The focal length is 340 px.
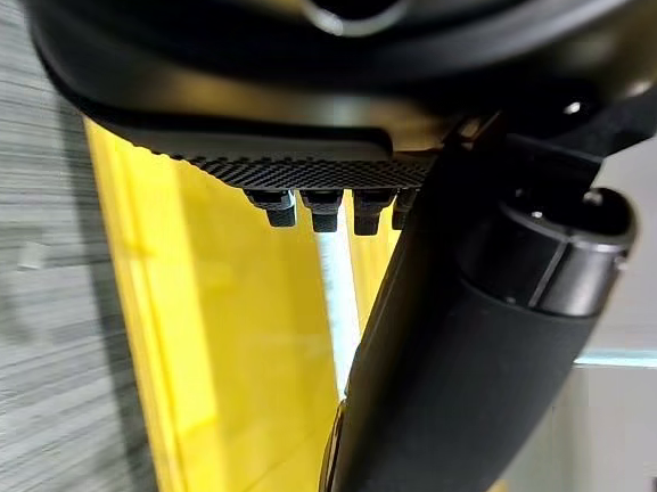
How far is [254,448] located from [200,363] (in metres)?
0.211

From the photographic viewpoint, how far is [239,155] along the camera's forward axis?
0.079m

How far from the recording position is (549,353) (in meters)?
0.064

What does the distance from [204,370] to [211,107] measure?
60.1cm

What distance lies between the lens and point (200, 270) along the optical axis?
0.594 m

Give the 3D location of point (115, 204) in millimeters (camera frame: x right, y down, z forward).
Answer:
(-310, -60, 529)

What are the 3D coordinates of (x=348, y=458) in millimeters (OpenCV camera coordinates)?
(5, 55, 87)

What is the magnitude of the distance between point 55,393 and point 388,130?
2.396ft

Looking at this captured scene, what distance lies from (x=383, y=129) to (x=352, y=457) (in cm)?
7.9

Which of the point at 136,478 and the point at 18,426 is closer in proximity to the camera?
the point at 18,426

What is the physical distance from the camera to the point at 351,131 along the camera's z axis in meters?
0.065

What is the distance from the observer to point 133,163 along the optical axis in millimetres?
526

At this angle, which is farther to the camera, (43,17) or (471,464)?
(471,464)

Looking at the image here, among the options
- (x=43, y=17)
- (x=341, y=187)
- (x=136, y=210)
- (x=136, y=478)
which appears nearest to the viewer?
(x=43, y=17)

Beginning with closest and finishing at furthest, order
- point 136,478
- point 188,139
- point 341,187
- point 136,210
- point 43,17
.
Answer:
point 43,17, point 188,139, point 341,187, point 136,210, point 136,478

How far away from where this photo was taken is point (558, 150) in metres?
0.056

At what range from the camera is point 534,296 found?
0.061 meters

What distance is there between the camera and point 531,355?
0.212ft

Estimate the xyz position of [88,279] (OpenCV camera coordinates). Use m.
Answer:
(-0.417, 0.059, 0.629)

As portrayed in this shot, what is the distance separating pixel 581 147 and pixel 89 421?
2.575 feet

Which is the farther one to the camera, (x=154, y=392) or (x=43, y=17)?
(x=154, y=392)

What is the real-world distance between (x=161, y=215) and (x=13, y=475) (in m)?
0.442

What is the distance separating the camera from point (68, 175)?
2.033ft
